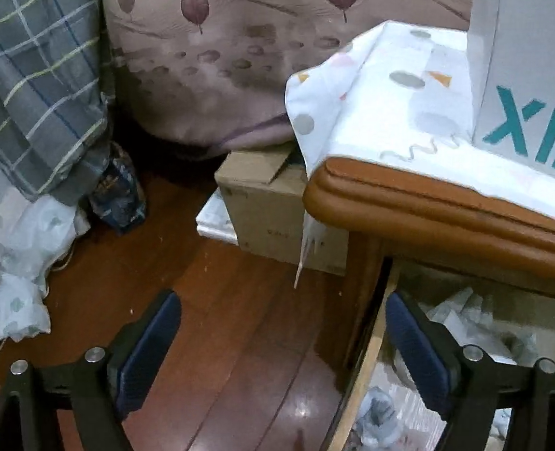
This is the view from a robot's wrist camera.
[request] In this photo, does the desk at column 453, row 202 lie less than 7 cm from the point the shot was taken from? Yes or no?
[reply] no
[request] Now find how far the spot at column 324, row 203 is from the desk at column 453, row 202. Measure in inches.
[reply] approximately 2.6 in
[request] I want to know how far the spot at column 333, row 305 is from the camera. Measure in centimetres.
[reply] approximately 60.4 cm
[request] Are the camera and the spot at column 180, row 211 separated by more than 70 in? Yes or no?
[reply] no
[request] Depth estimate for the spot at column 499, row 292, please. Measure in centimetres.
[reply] approximately 29.4 cm
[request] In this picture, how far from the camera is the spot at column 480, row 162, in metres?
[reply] approximately 0.136 m
